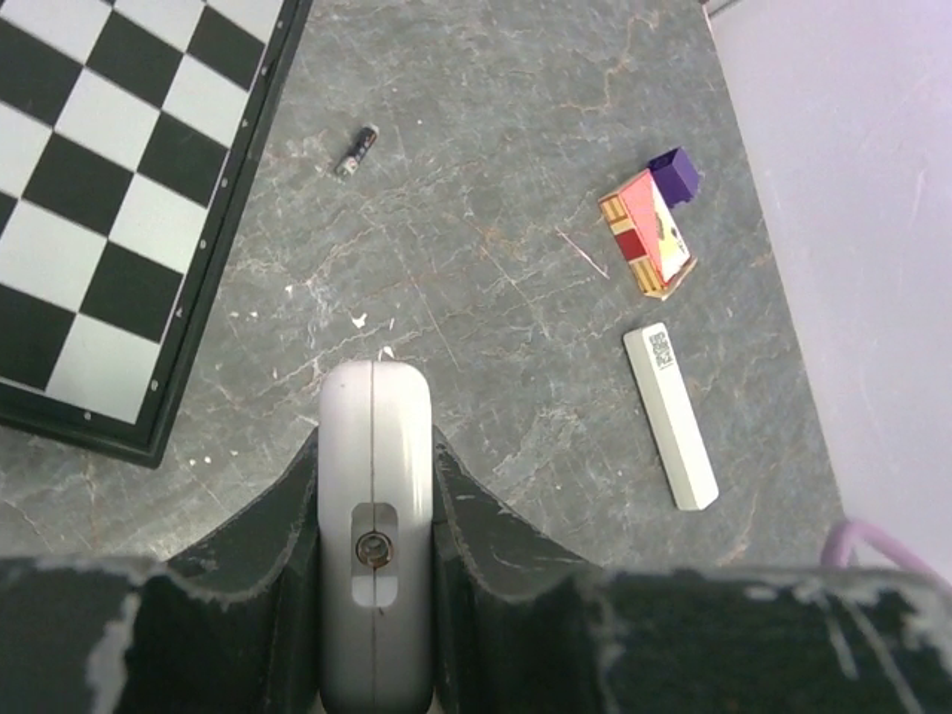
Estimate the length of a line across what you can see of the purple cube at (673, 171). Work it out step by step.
Physical size ≈ 4.7 cm
Opposite edges: (665, 155), (688, 201)
Size in the image = √((688 - 665)² + (201 - 155)²) = 51 px
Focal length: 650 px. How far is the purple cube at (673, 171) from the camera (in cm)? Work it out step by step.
Depth = focal length × physical size / size in the image = 650 × 4.7 / 51 = 59.9 cm
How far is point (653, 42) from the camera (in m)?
0.665
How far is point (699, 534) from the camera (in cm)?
52.8
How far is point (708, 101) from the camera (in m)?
0.716
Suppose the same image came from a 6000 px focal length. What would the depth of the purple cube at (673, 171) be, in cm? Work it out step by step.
Depth = focal length × physical size / size in the image = 6000 × 4.7 / 51 = 552.9 cm
